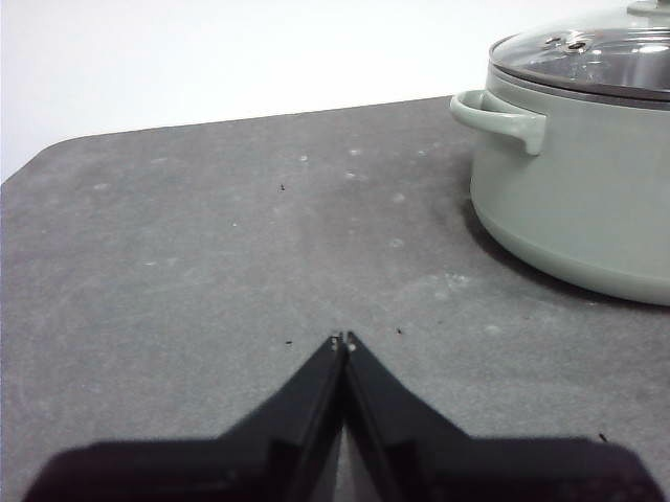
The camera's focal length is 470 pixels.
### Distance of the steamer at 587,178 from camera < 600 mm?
Yep.

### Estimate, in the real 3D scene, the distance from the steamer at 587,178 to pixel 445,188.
Around 214 mm.

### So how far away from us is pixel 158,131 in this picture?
Around 727 mm.

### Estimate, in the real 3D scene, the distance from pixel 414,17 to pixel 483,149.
Around 449 mm.

